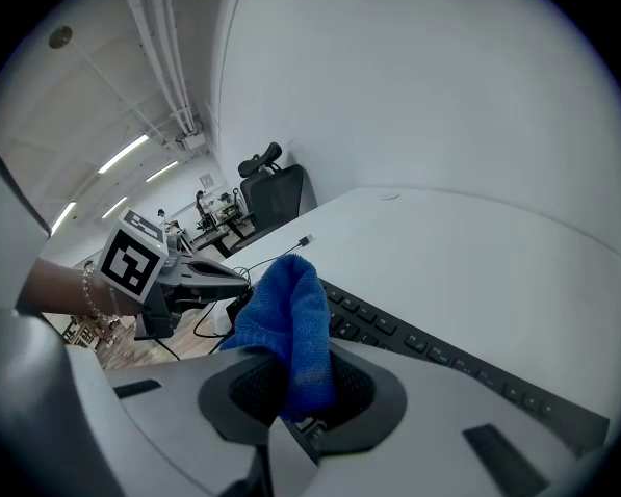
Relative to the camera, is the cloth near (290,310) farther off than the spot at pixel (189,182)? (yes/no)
No
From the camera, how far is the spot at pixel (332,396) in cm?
6.5
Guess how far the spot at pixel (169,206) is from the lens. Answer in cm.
387.4
